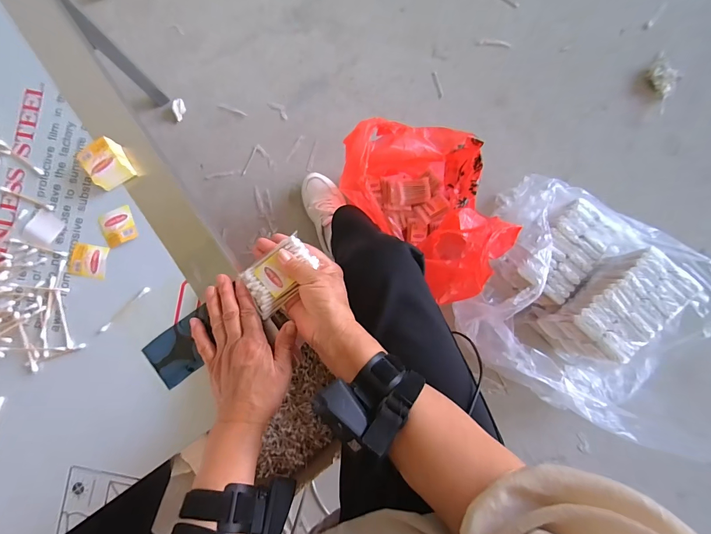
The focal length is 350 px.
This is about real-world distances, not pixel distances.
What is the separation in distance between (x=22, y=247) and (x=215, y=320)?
262 millimetres

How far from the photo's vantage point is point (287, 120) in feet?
2.932

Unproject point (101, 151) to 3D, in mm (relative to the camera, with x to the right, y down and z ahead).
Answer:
(-300, -136, 411)

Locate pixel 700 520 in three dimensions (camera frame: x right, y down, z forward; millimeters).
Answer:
(871, 639, 878)

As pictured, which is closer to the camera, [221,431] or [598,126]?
[221,431]

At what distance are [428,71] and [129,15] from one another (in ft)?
2.611

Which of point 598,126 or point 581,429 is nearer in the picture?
point 581,429

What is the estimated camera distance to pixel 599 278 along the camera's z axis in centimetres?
67.3

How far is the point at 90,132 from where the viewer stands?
1.416 ft

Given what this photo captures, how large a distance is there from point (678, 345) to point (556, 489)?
0.684 metres

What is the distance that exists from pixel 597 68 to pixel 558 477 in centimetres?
102.5

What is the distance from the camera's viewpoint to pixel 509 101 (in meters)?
0.862

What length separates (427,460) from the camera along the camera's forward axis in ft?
0.970

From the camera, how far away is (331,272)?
1.294ft

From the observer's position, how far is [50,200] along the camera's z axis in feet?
1.407

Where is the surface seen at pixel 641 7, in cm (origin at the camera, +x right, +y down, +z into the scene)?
(71.3, -64.4, 86.5)

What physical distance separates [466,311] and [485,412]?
351 millimetres

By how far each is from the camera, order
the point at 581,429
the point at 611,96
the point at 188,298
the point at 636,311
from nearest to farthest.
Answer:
the point at 188,298, the point at 636,311, the point at 581,429, the point at 611,96

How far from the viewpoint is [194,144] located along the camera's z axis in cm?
91.2

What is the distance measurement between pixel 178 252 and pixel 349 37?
0.787 meters

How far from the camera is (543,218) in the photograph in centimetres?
69.6

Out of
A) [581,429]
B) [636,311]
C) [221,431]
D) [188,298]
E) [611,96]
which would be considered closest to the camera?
[221,431]

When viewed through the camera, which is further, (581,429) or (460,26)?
(460,26)
